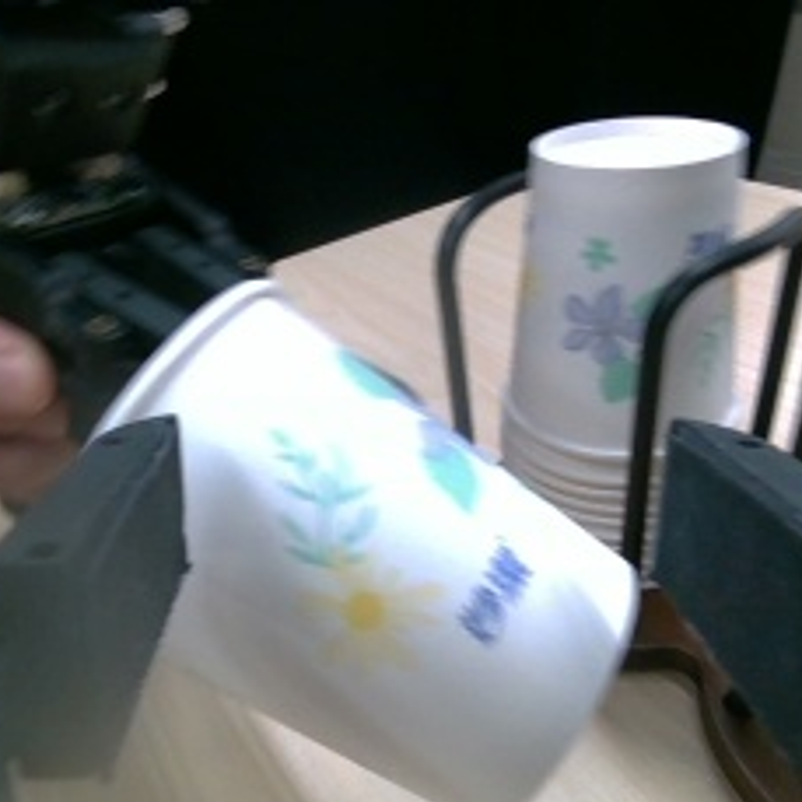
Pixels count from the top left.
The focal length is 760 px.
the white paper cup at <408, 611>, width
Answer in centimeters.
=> 5.6 centimeters
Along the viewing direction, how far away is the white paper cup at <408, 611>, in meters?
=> 0.113 meters
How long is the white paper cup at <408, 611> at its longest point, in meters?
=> 0.086 meters
